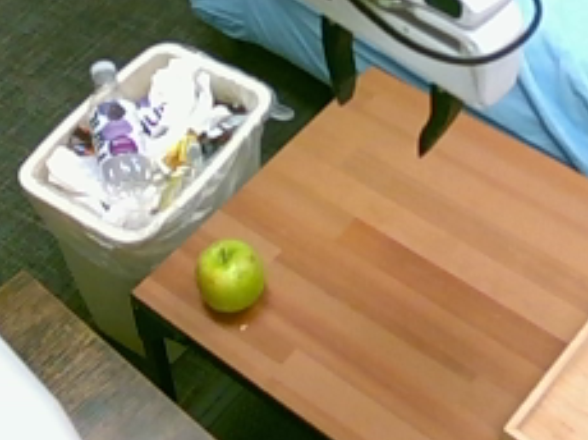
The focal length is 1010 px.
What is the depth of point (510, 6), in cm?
69.9
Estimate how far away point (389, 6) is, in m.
0.750
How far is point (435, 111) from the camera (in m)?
0.790
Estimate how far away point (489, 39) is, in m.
0.689
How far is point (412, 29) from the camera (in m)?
0.745
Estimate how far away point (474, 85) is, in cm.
72.8
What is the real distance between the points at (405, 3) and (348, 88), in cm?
14.2
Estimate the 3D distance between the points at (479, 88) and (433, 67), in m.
0.043
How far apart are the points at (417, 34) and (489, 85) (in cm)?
6.7
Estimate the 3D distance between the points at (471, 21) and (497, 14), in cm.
2.1
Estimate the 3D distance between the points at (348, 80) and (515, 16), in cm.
19.2
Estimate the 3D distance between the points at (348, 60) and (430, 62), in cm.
10.5
